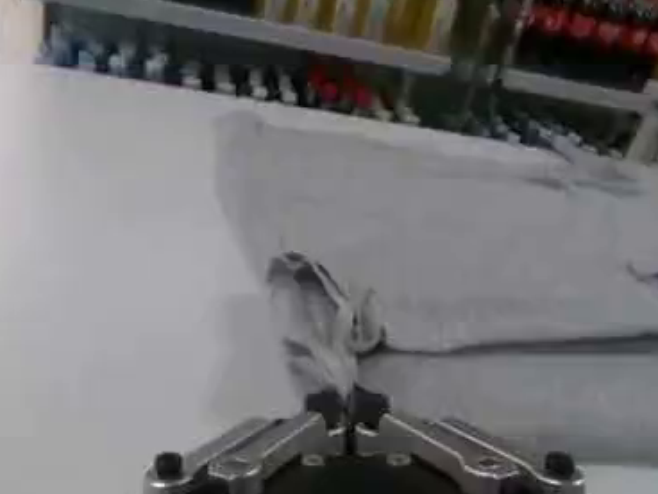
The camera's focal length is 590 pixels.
please estimate depth for point x=531, y=305
Use centimeters. Leave out the unit. Answer: 31.7
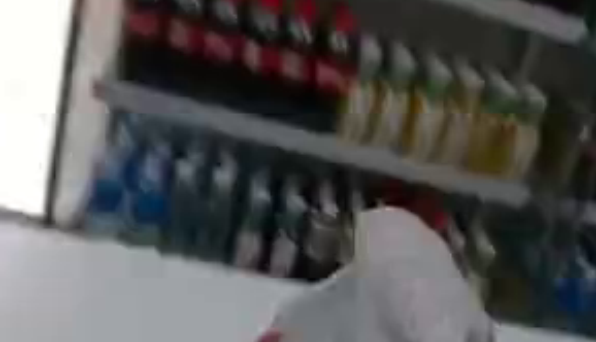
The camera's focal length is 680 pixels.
please estimate depth for point x=333, y=97
Use centimeters. Leave out the unit. Answer: 136.0
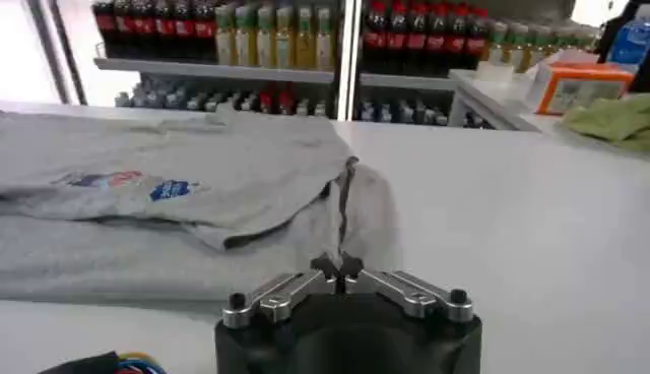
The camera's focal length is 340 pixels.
please estimate depth for point x=402, y=28
Use centimeters. Leave out the unit. Answer: 117.6
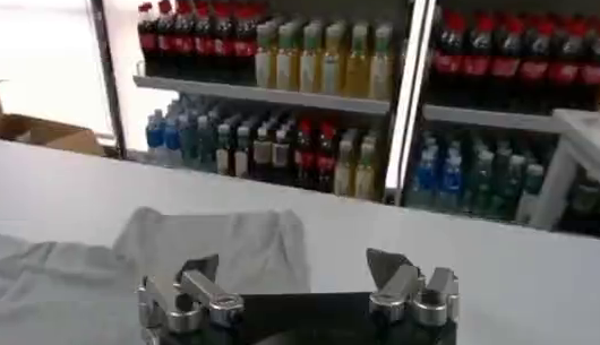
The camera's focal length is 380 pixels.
please estimate depth for point x=79, y=65
Use centimeters. Leave out the unit. Answer: 211.2
